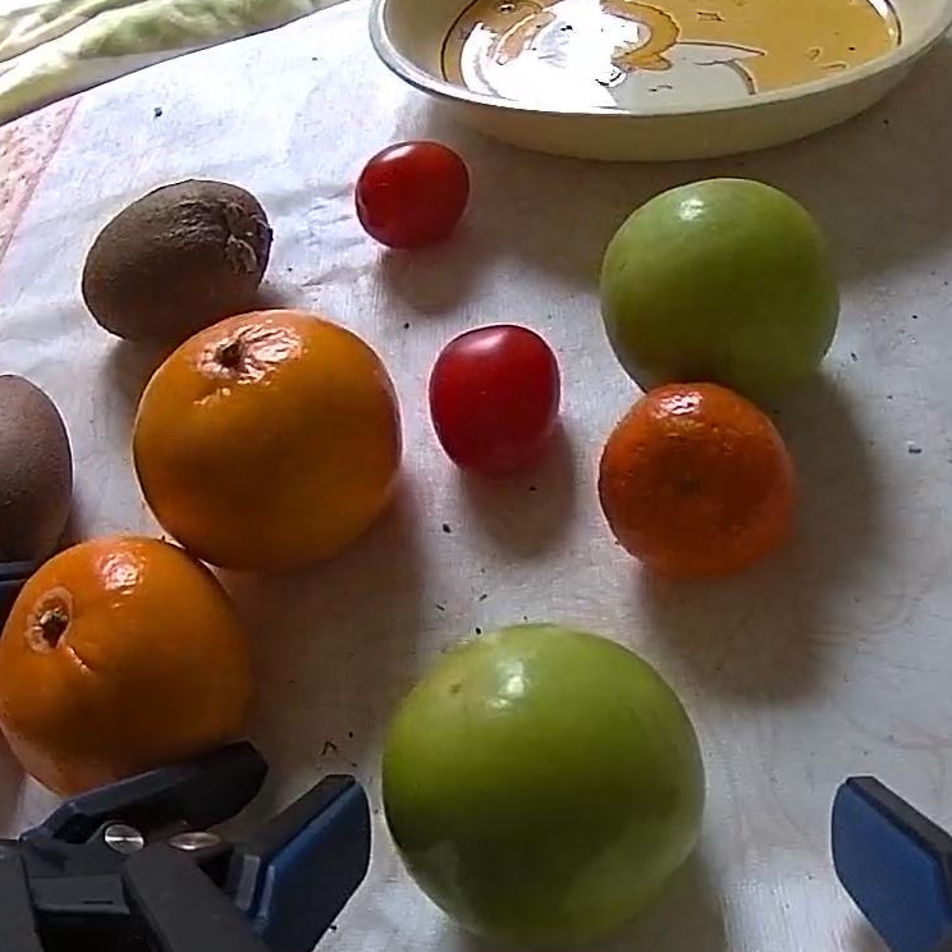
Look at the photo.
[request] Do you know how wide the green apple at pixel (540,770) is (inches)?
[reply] Roughly 1.8 in
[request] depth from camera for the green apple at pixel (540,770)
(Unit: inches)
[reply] Roughly 5.0 in
